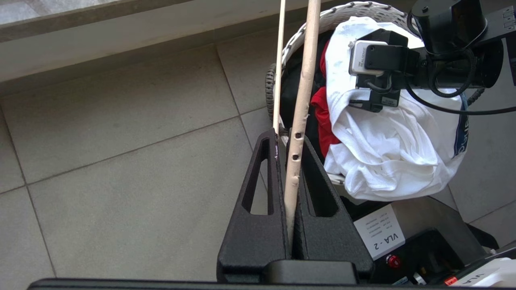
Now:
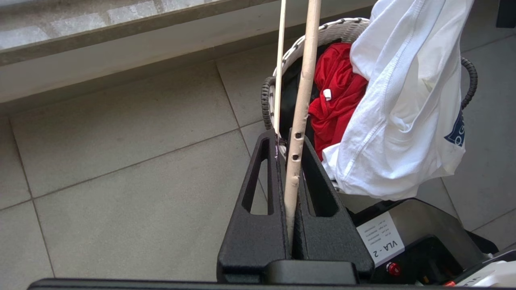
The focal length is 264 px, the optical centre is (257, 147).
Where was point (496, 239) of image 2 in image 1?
[494, 231]
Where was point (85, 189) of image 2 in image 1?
[81, 175]
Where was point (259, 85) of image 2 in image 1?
[262, 72]
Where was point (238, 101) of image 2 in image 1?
[239, 87]
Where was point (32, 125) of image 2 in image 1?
[24, 108]
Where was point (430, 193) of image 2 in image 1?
hidden
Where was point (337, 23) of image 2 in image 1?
[346, 7]
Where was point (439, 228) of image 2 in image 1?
[440, 221]
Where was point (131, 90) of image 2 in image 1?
[127, 73]
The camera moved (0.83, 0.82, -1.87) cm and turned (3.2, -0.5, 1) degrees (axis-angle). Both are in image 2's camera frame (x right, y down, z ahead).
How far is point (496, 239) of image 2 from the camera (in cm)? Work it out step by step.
In image 1: (494, 231)
Lens distortion: small
With the camera's turn undone = (494, 231) rotated by (-3.2, 0.5, -1) degrees = (504, 244)
Parallax in x = 504 - 496 = 8 px, too small to triangulate
Depth by eye ~ 91.8 cm
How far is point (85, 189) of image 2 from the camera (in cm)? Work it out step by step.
In image 1: (81, 175)
Lens distortion: small
With the camera's turn undone = (81, 175) rotated by (-3.2, 0.5, -1) degrees = (84, 193)
Parallax in y = 193 - 189 = 4 px, too small to triangulate
Depth by eye ~ 72.4 cm
